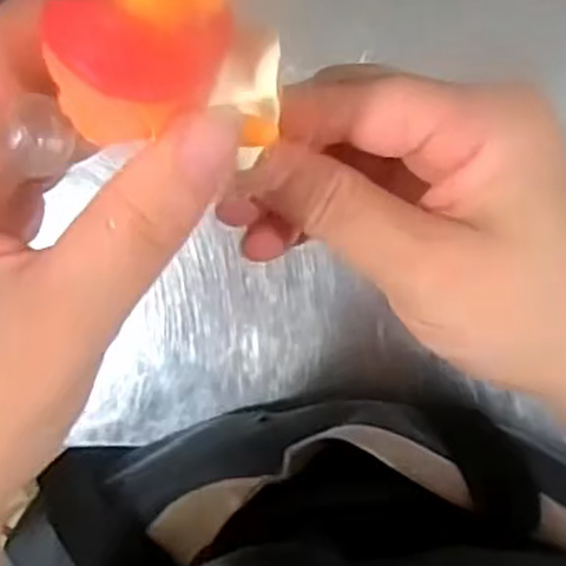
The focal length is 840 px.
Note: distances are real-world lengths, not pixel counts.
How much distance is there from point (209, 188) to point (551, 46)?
35.5 centimetres

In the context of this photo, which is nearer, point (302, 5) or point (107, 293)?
point (107, 293)

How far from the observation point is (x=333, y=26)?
1.483 ft

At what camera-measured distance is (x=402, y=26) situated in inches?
18.03

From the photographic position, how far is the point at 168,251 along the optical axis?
0.166 meters

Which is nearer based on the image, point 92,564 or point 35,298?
point 35,298

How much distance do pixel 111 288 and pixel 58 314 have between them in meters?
0.011

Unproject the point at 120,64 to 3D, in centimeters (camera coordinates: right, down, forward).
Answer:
(-2.9, -4.0, 15.0)

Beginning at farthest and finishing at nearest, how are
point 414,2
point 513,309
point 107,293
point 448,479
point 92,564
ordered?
point 414,2 > point 92,564 > point 448,479 > point 513,309 > point 107,293

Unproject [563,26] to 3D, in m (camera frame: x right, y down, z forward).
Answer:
(0.158, -0.145, 0.457)

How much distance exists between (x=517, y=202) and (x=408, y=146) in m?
0.029

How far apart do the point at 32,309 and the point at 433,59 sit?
1.149 ft

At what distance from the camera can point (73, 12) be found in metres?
0.143

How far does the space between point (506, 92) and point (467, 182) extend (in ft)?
0.083

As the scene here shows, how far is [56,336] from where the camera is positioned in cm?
16.6

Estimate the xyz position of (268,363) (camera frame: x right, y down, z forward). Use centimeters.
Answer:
(-0.8, 4.3, 47.7)

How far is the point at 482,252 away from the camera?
7.58 inches

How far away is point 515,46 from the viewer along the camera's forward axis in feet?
1.511

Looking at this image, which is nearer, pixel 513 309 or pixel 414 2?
pixel 513 309

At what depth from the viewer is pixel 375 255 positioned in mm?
199

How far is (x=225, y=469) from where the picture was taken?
0.394m

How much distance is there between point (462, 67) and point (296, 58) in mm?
96

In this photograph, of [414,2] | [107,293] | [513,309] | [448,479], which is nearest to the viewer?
[107,293]
